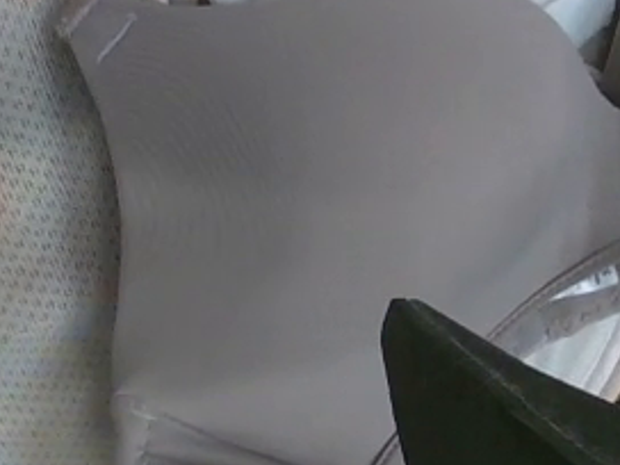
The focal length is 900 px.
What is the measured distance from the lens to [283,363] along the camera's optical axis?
20.9 cm

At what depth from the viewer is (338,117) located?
0.191m

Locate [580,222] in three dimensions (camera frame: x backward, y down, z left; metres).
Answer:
(-0.253, -0.003, -0.071)

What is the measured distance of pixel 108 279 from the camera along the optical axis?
0.210 meters

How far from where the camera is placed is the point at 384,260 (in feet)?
0.683

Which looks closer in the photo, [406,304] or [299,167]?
[406,304]

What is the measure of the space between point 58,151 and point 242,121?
40 millimetres

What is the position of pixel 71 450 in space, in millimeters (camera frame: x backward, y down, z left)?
(-228, 57, 62)

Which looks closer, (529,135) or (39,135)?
(39,135)

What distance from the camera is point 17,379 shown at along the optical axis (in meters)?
0.207

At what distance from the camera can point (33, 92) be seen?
0.583 ft

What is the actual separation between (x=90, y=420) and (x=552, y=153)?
134 mm

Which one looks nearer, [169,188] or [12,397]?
[169,188]

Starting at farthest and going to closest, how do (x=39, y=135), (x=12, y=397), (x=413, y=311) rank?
(x=12, y=397)
(x=39, y=135)
(x=413, y=311)

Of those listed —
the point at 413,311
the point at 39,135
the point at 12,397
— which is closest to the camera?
the point at 413,311

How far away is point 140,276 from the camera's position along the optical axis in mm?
195

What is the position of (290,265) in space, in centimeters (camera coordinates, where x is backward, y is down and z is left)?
(-19.9, 0.7, 0.5)

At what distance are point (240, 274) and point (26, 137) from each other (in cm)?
5.5

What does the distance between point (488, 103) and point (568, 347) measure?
0.143 metres

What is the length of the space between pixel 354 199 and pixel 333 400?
0.052 m

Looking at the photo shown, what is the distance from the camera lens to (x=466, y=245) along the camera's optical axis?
0.219m

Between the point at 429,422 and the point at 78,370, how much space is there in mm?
115

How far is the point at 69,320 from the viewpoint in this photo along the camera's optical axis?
0.209 metres
